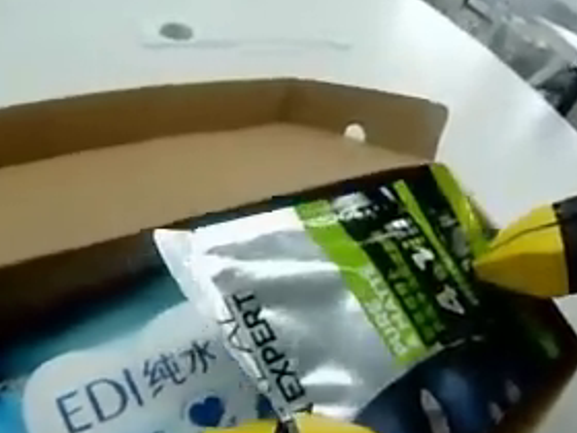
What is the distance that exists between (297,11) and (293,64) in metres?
0.191

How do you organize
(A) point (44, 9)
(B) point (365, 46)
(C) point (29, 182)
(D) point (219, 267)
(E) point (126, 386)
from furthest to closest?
(B) point (365, 46) > (A) point (44, 9) > (C) point (29, 182) > (E) point (126, 386) > (D) point (219, 267)

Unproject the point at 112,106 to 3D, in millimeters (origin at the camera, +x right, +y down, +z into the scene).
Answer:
(-123, -77, 280)

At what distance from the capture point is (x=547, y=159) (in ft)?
1.826

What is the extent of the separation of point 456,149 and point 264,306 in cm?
40.2

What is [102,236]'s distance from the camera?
0.158 m

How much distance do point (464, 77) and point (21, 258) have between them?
0.687 meters

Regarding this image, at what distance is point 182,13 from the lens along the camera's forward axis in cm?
49.8

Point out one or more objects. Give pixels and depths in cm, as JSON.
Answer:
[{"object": "open cardboard shoe box", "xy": [128, 178], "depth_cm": 22.4}]

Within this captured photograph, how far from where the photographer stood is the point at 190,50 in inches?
17.27

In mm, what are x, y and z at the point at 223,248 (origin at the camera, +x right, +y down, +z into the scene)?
(-22, 11, 145)

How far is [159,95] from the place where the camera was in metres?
0.298

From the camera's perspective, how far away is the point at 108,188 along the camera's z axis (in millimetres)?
209

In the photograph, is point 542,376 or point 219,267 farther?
point 542,376

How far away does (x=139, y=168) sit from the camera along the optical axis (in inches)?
9.56

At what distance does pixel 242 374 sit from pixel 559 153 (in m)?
0.633

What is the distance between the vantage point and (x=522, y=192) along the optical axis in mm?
459

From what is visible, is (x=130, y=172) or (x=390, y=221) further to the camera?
(x=130, y=172)
